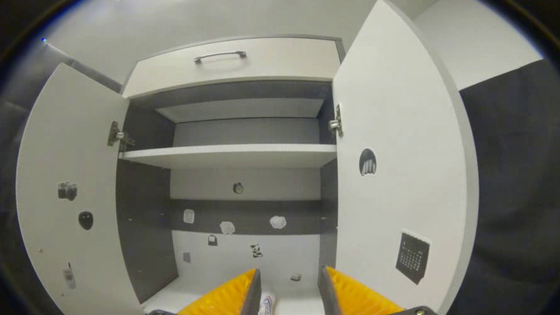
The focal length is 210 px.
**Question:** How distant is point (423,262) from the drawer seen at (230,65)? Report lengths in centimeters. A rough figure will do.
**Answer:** roughly 45 centimeters

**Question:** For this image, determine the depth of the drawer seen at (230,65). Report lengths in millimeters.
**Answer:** Somewhere near 371 millimeters.

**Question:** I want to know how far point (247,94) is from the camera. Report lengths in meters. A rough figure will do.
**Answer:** 0.44 meters from the camera.

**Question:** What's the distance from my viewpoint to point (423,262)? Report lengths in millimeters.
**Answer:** Point (423,262) sits about 96 millimeters away.

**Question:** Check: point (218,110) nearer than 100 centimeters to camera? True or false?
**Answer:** True.

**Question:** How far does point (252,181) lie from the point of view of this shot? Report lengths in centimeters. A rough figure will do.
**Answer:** Roughly 60 centimeters from the viewpoint.

